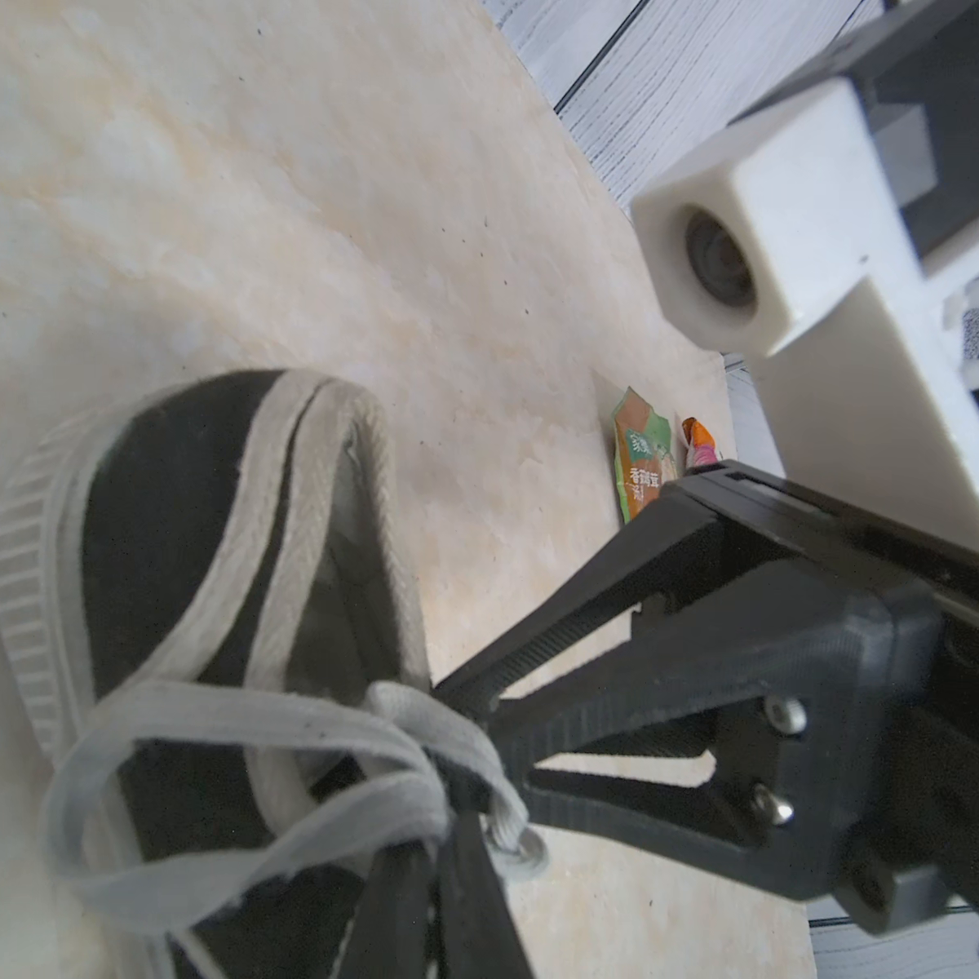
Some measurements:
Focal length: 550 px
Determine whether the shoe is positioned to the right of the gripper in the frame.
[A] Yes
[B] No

[B] No

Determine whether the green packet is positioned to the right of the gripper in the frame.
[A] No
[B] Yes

[B] Yes

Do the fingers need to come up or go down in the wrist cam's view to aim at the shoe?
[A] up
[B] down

[A] up

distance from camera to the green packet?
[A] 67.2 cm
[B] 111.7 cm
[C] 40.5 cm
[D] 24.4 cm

[C] 40.5 cm

